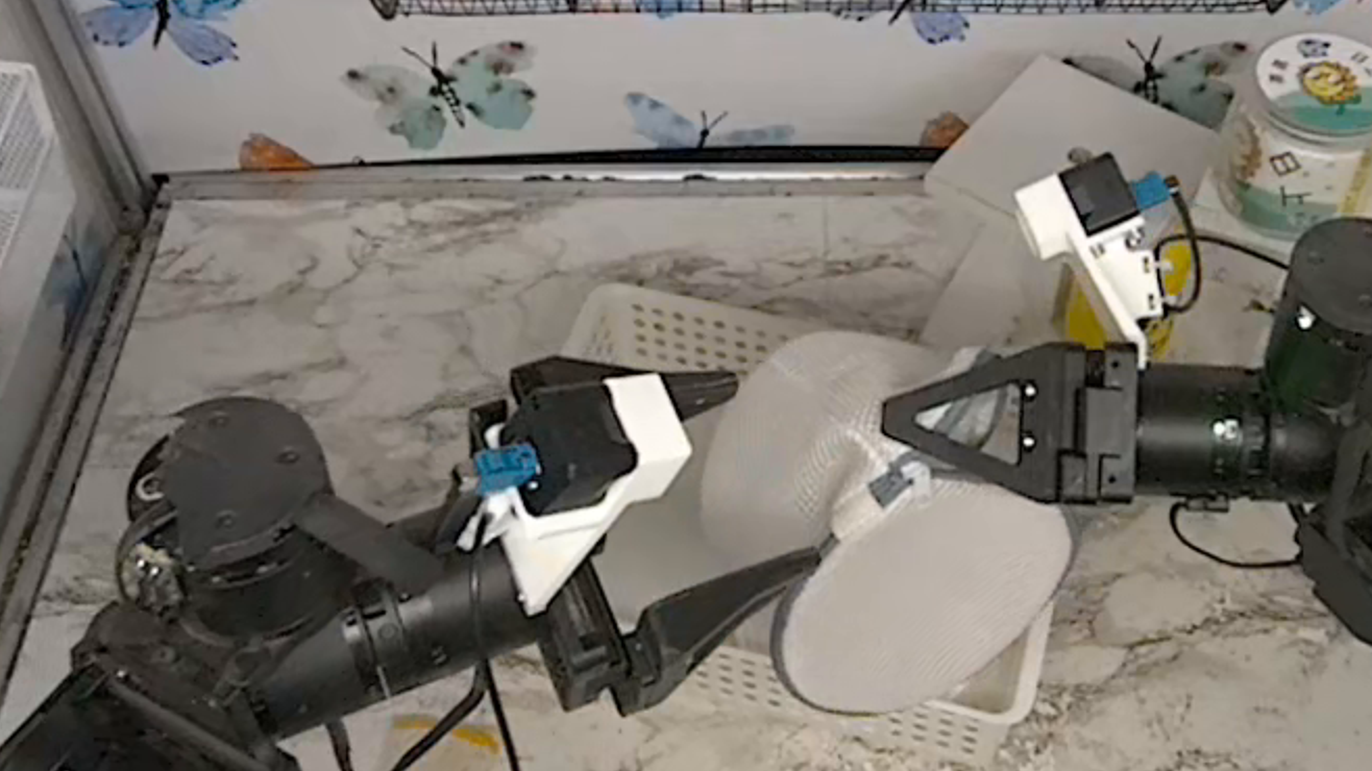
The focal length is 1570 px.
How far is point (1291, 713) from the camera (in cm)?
95.7
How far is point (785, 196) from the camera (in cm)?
125.0
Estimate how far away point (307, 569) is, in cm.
46.6
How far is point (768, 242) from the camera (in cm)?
120.4
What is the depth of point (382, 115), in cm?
123.4
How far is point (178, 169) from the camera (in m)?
1.277
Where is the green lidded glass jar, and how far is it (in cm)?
(1323, 98), 83.6 cm
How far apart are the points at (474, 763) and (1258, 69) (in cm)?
59.5
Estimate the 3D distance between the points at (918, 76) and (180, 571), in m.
0.852
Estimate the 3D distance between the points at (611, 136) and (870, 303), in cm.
26.0
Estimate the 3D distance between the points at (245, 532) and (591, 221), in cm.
79.8
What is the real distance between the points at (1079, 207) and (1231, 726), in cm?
43.6
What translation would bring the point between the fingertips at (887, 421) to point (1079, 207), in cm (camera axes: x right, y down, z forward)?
8.0, -9.1, -0.9
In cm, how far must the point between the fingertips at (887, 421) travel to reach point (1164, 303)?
12.9
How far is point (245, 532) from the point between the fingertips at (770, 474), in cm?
20.4
